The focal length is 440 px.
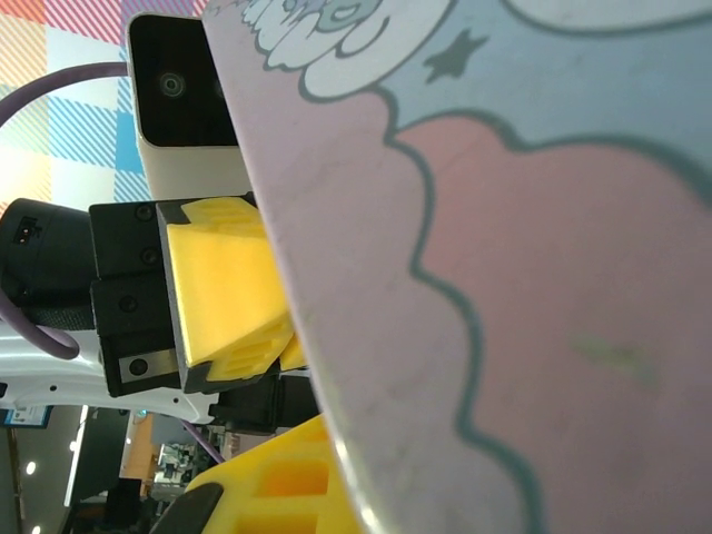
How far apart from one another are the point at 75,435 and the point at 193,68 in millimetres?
1049

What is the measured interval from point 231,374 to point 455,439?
9.5cm

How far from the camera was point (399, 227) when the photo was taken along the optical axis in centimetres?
5.8

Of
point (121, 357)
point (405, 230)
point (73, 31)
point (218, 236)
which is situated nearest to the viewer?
point (405, 230)

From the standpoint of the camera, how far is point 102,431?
3.232ft

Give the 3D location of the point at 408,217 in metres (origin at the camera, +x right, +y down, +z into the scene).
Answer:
(0.008, -0.007, 0.058)

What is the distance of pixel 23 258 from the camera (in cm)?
19.6

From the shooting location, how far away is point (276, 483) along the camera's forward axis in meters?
0.07

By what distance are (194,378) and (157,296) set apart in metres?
0.05

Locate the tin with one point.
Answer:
(534, 223)

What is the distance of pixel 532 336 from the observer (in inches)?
1.80

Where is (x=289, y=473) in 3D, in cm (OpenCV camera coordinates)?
(-1.0, 3.4, 7.2)

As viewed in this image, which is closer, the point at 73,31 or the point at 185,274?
the point at 185,274

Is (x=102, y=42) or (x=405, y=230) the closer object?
(x=405, y=230)

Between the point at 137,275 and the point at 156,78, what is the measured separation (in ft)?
0.22

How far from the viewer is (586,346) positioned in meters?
0.04

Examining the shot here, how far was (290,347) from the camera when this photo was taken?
12.5cm

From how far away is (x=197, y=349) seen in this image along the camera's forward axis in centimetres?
10.2
